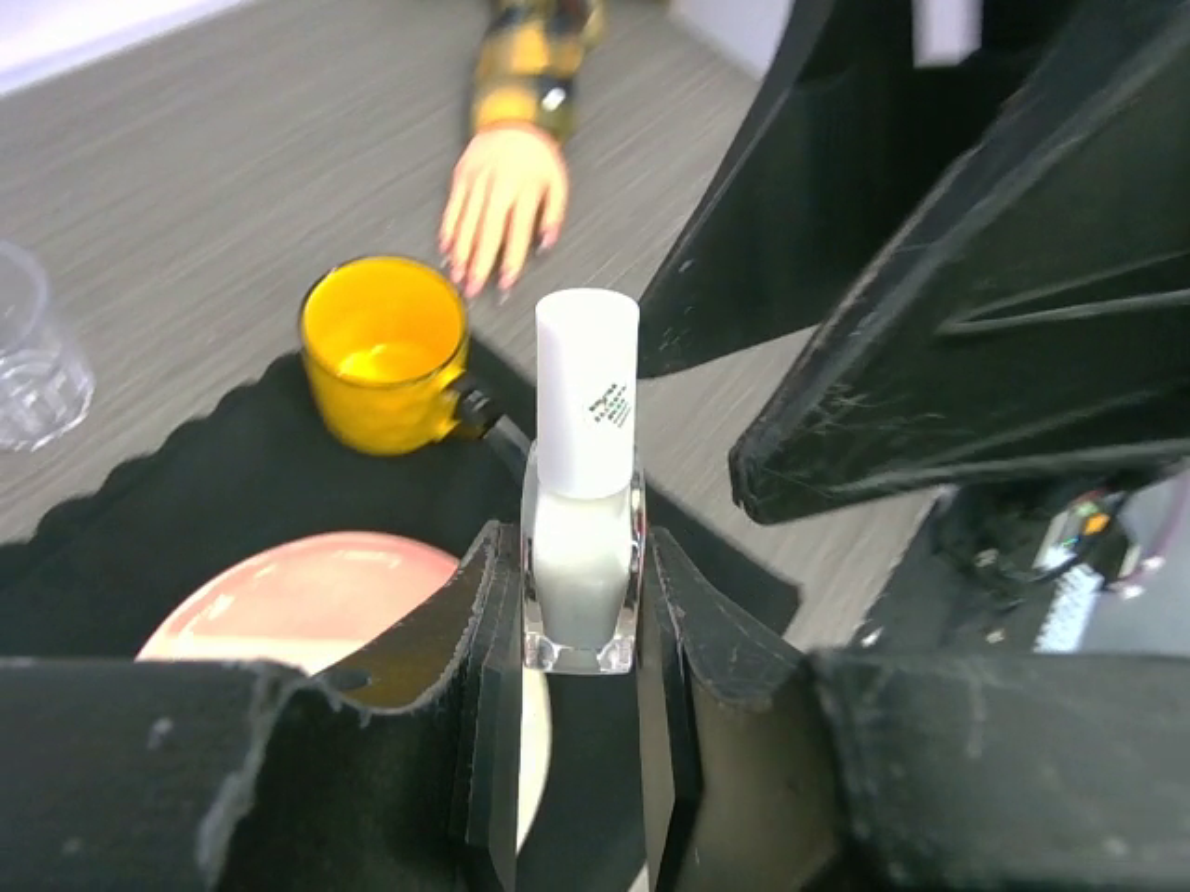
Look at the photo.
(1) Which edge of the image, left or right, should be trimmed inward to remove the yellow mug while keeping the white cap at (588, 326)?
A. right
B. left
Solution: B
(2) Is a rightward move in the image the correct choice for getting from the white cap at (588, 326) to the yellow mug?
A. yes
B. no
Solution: B
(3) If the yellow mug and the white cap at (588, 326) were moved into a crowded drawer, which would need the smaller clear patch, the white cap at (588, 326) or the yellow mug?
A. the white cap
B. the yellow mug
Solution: A
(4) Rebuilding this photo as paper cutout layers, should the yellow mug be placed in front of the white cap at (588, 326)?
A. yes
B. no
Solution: B
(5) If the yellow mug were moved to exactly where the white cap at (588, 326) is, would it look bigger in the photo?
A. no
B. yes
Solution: B
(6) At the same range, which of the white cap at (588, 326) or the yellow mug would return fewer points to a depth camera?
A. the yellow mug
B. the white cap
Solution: B
